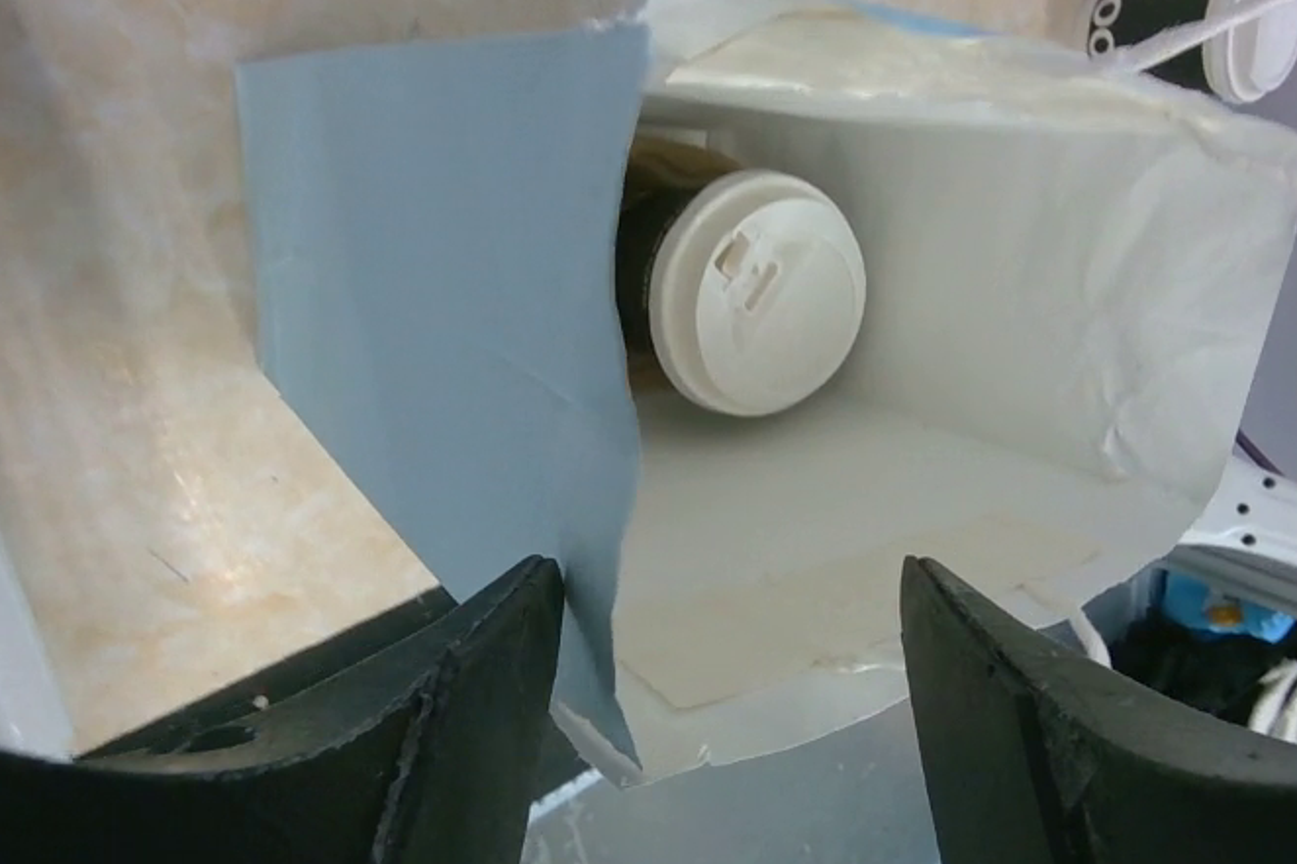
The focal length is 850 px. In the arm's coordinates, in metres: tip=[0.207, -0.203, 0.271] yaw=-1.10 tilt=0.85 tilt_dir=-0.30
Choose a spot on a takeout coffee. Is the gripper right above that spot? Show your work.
Takeout coffee: pixel (759, 292)
Where the gripper would land: (339, 358)
Offset right in the picture ≈ 0.112 m
Offset up in the picture ≈ 0.030 m
Picture right, in the arm's axes = (cos(yaw), sin(yaw)) = (cos(-1.10), sin(-1.10)) = (0.454, -0.891)
Picture up, in the arm's axes = (-sin(yaw), cos(yaw)) = (0.891, 0.454)
Move = offset right · picture right + offset up · picture up = 0.112 · (0.454, -0.891) + 0.030 · (0.891, 0.454) = (0.078, -0.086) m
Goal = tip + move = (0.207, -0.203) + (0.078, -0.086) = (0.285, -0.289) m
Length of the move = √(0.078² + (-0.086)²) = 0.116 m
Lined up (within 0.02 m)? 0.116 ≥ 0.02, so no
